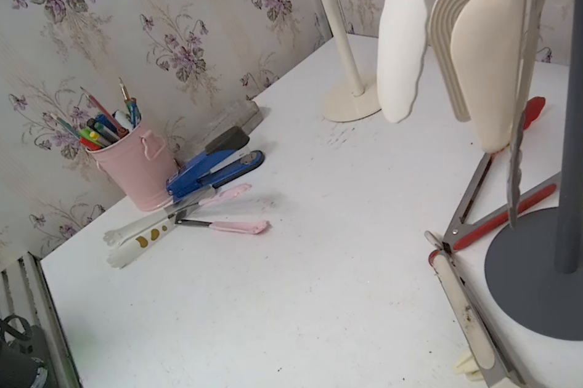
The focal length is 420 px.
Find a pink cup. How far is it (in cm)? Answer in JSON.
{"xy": [137, 160], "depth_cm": 61.8}
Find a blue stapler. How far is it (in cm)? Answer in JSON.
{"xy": [198, 175], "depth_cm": 64.2}
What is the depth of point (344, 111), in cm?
67.9
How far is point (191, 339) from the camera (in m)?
0.47
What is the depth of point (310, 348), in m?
0.41
